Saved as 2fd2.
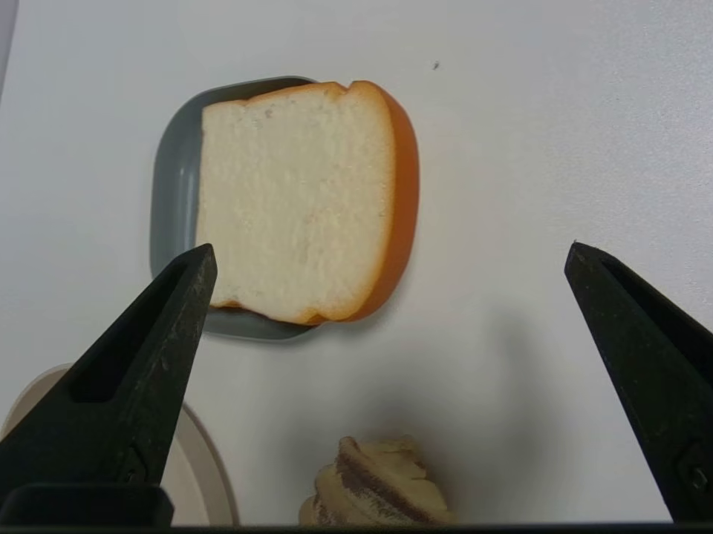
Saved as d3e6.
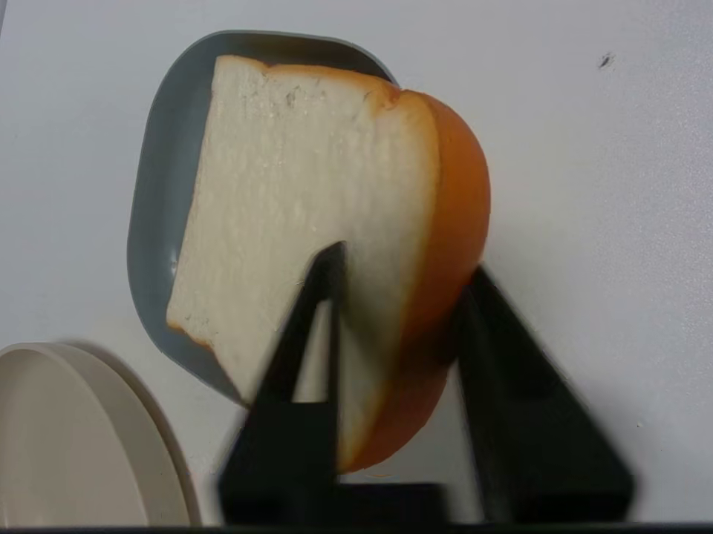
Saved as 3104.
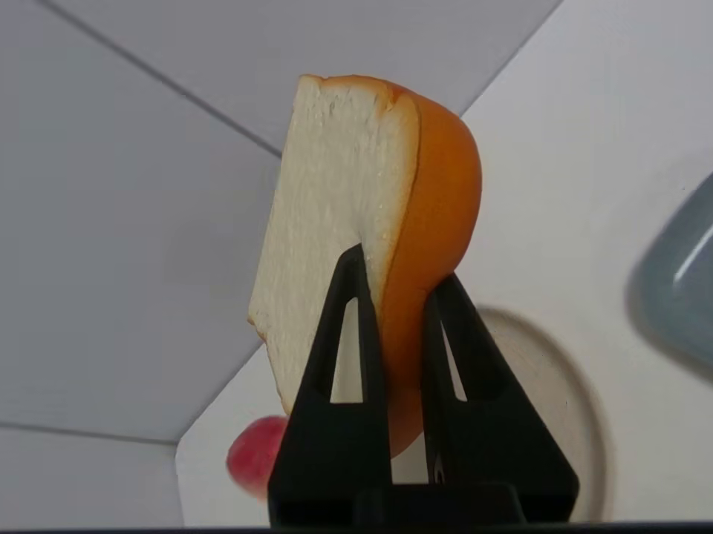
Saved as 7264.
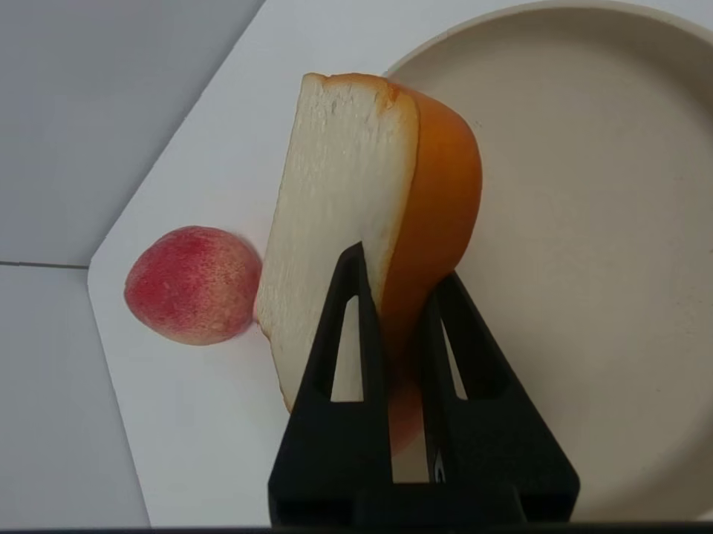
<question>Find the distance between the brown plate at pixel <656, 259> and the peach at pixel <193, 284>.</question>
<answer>22.4 cm</answer>
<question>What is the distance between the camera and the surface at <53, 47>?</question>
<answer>30.5 cm</answer>
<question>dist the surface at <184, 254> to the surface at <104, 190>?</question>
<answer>19.9 cm</answer>
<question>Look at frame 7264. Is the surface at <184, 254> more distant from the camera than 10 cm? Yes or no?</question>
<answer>yes</answer>
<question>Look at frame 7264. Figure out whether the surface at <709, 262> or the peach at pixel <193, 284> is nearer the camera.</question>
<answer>the surface at <709, 262></answer>
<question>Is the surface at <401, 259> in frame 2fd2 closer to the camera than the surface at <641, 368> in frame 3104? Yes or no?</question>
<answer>yes</answer>
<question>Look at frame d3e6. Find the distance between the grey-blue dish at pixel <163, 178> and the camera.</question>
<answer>20.8 cm</answer>
